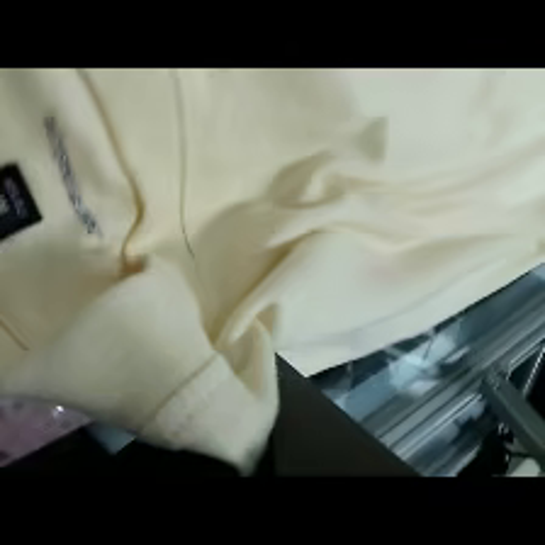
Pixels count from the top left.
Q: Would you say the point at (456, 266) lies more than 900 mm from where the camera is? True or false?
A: false
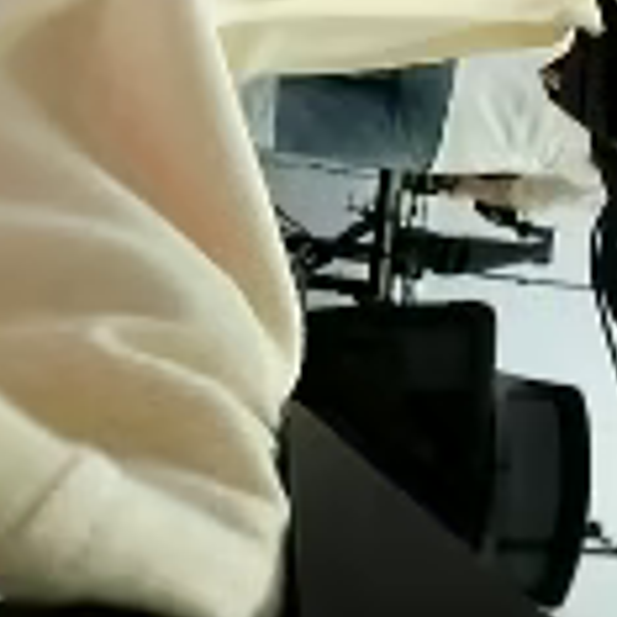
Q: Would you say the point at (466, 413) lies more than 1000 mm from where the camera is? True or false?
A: true
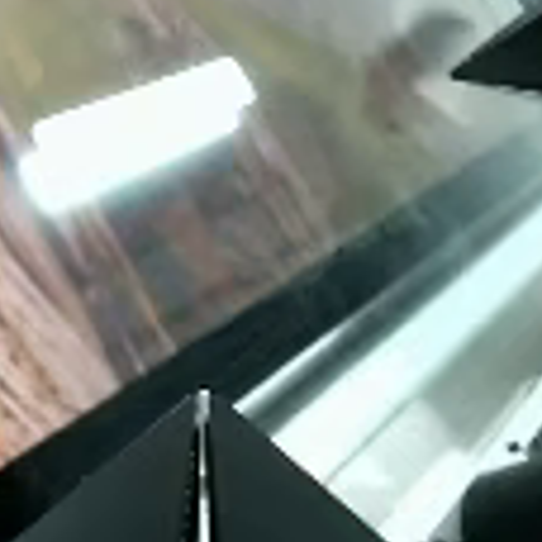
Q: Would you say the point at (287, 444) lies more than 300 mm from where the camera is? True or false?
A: true
